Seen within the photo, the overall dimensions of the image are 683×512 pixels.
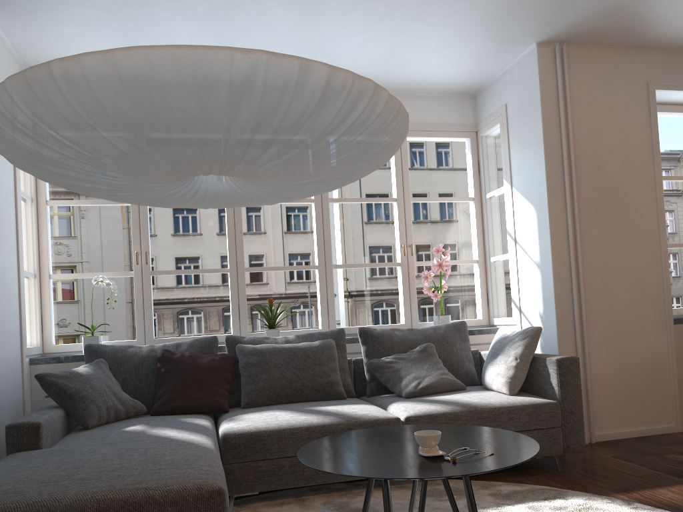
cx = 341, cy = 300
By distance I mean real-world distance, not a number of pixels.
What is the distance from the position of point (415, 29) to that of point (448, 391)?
7.69 ft

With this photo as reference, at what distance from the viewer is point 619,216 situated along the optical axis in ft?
13.8

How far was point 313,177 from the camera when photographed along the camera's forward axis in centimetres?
211

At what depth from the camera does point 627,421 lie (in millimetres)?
4138

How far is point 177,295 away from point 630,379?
57.9 m

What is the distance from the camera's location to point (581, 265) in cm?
407

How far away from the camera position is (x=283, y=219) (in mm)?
58691

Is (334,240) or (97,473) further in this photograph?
(334,240)

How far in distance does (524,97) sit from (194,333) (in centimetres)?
5697

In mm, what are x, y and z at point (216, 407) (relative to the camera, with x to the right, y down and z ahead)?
(-741, 632, 3494)

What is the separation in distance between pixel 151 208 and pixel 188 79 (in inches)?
2413

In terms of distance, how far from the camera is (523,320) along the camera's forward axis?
14.6 feet

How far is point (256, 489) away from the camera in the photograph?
116 inches

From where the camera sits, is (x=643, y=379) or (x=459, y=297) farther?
(x=459, y=297)

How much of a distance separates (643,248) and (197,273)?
326 cm

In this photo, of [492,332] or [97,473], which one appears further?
[492,332]

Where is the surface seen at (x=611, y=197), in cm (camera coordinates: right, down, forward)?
(192, -73, 419)

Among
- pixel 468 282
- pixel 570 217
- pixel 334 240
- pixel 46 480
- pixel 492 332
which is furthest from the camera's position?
pixel 334 240

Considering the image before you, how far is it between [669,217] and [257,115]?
2332 inches

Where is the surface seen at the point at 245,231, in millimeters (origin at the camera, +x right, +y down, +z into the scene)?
(-9571, -6937, 58983)

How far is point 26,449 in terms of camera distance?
2681 mm

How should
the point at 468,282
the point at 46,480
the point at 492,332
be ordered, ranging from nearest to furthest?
the point at 46,480 → the point at 492,332 → the point at 468,282

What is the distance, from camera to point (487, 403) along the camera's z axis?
3.35 meters
